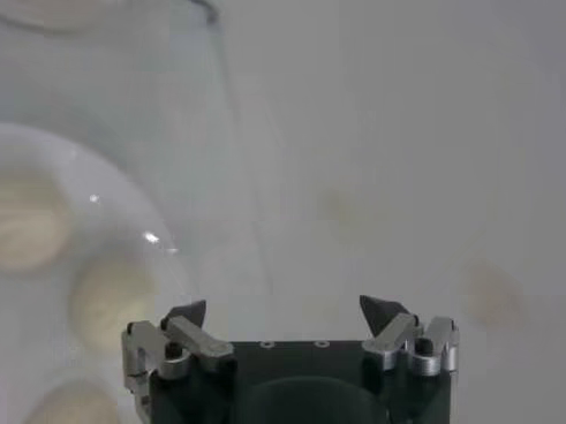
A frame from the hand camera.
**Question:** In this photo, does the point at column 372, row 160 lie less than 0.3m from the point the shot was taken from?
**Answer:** no

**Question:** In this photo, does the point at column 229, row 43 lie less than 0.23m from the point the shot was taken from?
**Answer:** no

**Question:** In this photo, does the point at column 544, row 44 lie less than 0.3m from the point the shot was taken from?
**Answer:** no

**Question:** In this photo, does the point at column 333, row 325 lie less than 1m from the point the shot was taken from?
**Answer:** yes

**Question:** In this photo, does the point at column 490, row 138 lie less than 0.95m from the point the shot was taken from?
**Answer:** yes

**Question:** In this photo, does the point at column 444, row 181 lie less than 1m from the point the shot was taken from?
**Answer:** yes

